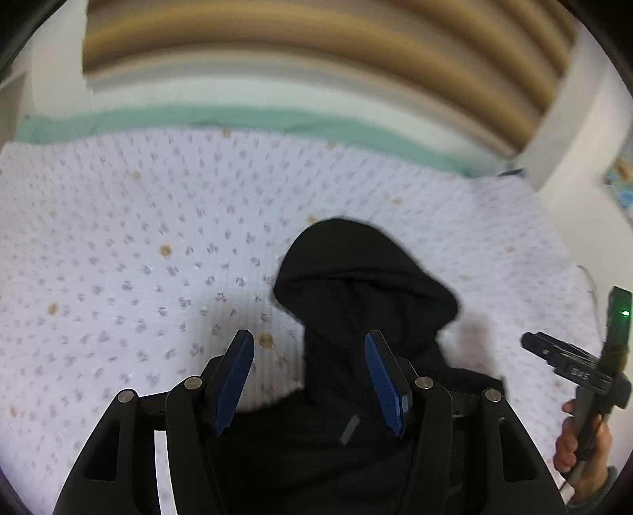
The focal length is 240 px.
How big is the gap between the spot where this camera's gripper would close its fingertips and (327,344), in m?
0.143

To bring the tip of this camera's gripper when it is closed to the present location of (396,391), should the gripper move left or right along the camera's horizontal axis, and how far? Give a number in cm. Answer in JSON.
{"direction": "right", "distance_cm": 2.8}

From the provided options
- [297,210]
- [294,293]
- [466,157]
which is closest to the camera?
[294,293]

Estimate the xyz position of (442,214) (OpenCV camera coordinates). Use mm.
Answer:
(278, -118, 474)

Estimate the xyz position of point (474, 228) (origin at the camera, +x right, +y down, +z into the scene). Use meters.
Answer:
(0.385, -0.097, 0.493)

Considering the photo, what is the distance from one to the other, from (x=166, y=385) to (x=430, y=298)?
344 mm

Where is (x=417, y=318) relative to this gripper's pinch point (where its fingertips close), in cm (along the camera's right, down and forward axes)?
(13.3, 2.9, 16.1)

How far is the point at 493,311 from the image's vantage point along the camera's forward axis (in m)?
0.399

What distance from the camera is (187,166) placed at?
360mm

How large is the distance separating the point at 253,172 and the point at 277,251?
16.1 centimetres

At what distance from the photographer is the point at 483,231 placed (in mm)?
499

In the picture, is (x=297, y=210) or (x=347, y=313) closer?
(x=347, y=313)

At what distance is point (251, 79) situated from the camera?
40.8cm

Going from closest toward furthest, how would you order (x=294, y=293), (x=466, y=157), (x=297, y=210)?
1. (x=294, y=293)
2. (x=297, y=210)
3. (x=466, y=157)

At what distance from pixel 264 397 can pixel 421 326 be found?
21.1 centimetres

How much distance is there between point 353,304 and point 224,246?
188 millimetres

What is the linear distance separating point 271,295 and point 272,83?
1.523 ft

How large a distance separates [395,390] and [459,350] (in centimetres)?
35.9

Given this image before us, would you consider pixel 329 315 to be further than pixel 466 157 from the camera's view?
No

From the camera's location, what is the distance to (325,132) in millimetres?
483

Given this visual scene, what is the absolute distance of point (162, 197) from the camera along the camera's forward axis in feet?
1.064

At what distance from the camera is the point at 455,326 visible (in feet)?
1.199

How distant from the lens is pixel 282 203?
0.378m

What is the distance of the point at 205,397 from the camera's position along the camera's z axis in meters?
0.066

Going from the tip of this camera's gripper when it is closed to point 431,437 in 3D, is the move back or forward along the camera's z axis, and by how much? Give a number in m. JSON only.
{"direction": "back", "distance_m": 0.081}

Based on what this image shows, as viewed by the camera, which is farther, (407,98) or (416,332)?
(407,98)

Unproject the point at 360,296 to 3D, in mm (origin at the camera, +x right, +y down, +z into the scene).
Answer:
(53, 33, 282)
